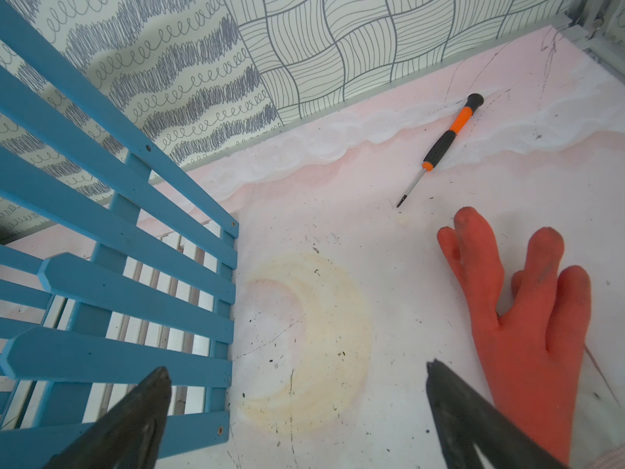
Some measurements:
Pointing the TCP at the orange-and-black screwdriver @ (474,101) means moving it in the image up.
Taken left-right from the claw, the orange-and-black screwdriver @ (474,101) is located 18.6cm to the right.
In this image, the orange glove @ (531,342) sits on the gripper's right.
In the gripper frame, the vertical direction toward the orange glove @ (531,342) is down.
